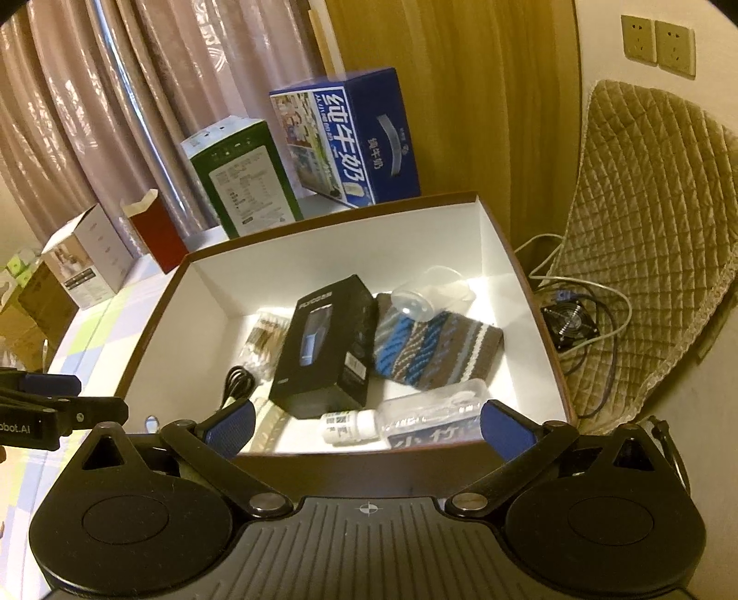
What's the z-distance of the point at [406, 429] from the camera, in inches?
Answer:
I'd say 9.4 inches.
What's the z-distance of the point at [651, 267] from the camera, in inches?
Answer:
I'd say 17.5 inches.
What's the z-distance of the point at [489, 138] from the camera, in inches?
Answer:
I'd say 24.1 inches.
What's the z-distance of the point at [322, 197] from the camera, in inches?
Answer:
I'd say 25.4 inches.
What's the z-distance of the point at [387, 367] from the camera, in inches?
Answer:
I'd say 12.8 inches.
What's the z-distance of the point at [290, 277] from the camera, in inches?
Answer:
I'd say 15.8 inches.
